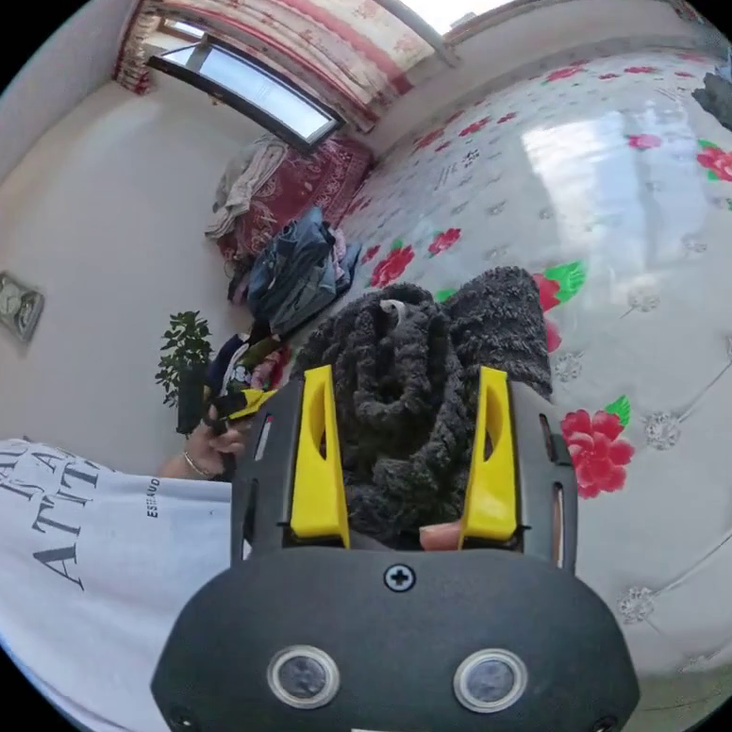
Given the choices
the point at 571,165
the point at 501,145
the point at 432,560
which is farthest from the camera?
the point at 501,145

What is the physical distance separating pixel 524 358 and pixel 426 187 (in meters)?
0.805

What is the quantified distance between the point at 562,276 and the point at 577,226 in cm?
10.4

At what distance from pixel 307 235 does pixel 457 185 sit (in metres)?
0.442

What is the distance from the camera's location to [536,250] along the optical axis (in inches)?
12.77

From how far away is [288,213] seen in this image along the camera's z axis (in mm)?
1311

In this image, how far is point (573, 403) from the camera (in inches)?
8.19

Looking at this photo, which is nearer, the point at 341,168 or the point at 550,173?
the point at 550,173

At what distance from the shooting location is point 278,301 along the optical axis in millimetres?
798

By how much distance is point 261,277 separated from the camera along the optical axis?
782 mm

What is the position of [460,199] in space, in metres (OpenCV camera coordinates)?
(0.227, -0.414, 0.562)

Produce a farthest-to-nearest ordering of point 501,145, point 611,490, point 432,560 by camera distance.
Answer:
point 501,145, point 611,490, point 432,560

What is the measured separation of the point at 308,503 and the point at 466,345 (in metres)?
0.211

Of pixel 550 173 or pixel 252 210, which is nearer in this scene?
pixel 550 173

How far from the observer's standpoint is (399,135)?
1.370 metres

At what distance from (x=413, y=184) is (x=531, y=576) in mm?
1098

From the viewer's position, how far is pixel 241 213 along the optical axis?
1.216 m

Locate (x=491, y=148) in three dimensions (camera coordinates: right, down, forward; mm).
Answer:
(353, -642, 574)

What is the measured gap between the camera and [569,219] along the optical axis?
29.6cm

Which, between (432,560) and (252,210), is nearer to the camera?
(432,560)

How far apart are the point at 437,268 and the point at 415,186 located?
56.3 cm

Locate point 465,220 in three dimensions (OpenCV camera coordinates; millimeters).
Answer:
(211, -319, 507)

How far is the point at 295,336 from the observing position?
0.946m
